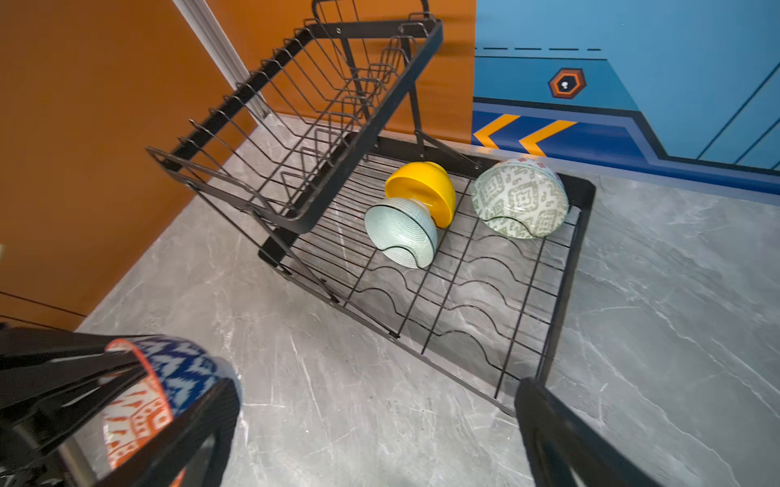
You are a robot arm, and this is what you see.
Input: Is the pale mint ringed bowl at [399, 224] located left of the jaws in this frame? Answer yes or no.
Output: No
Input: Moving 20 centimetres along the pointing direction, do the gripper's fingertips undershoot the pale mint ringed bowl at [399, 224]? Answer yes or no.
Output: Yes
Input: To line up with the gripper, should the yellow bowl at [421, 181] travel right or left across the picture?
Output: Left
